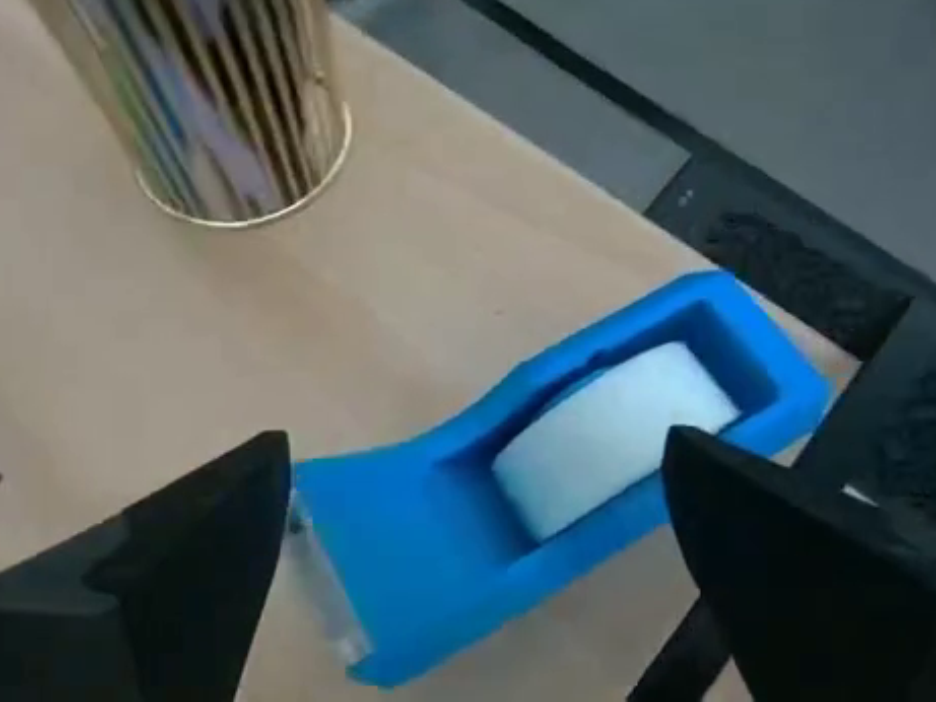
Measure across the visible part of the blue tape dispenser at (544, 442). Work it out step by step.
Actual size: about 4.2 cm
Edges: (511, 373), (602, 559)
Size in the image = sqrt((602 - 511)^2 + (559 - 373)^2) = 207 px
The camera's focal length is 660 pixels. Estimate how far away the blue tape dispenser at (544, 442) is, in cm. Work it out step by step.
Distance = focal length * actual size / size in the image = 660 * 4.2 / 207 = 13.4 cm
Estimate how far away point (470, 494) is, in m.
0.145
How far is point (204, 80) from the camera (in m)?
0.183
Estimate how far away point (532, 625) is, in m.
0.167
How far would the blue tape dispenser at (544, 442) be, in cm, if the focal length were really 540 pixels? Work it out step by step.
Distance = focal length * actual size / size in the image = 540 * 4.2 / 207 = 11.0 cm
